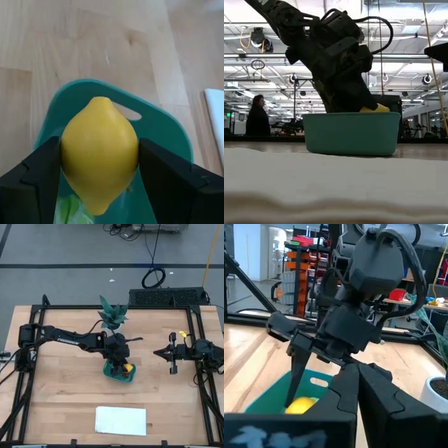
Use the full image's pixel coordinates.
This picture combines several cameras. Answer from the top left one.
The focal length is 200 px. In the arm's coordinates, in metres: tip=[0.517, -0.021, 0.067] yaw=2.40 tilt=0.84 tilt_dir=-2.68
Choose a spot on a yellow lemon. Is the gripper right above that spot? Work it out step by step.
Yellow lemon: pixel (99, 149)
Where the gripper would land: (104, 149)
Gap right in the image: about -0.009 m
Gap up in the image: about -0.005 m
Image right, in the arm's axes = (cos(yaw), sin(yaw)) = (cos(2.40), sin(2.40)) = (-0.737, 0.675)
Image up, in the arm's axes = (-sin(yaw), cos(yaw)) = (-0.675, -0.737)
Move = gap right * image right + gap up * image up = -0.009 * (-0.737, 0.675) + (-0.005) * (-0.675, -0.737) = (0.010, -0.002) m
Target = tip + move = (0.517, -0.021) + (0.010, -0.002) = (0.527, -0.023) m
Distance to move = sqrt(0.010^2 + (-0.002)^2) = 0.010 m
Lined up (within 0.02 m)? 0.010 < 0.02, so yes
